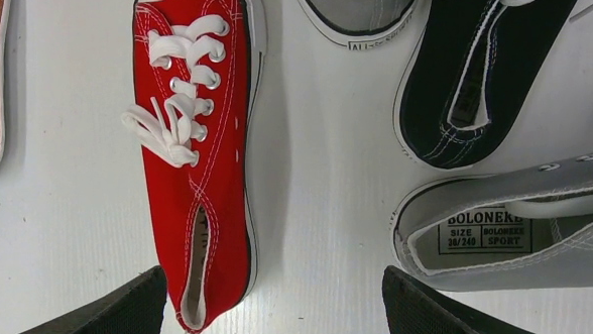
Prompt: From the wrist camera, does the red shoe at pixel 200,30 show up left or right of the gripper?
Response: left

Prompt: Would you say the black sneaker at pixel 493,28 is left or right of the gripper?
Response: right

Prompt: side-to-side offset of the grey sneaker at pixel 522,229 from fingertips
Response: 141mm to the right

Prompt: How much reach is still needed along the approach axis to get level with the red shoe at pixel 200,30?
Response: about 150mm

